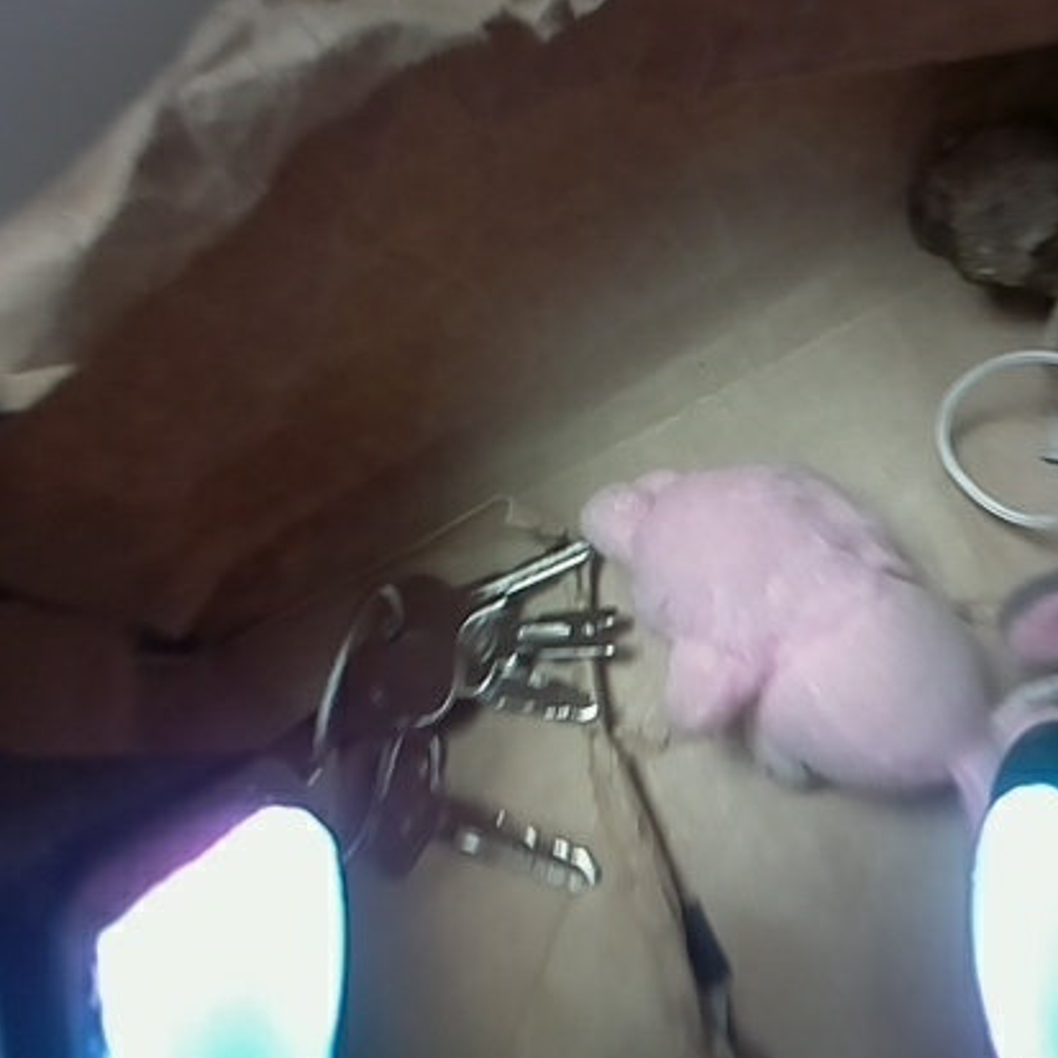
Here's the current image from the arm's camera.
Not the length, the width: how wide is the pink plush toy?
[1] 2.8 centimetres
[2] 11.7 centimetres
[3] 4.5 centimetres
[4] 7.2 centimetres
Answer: 3
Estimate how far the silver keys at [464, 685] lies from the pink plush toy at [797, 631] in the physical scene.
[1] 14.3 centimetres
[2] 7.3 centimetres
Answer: 2
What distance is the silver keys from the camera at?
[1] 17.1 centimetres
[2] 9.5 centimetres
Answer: 1
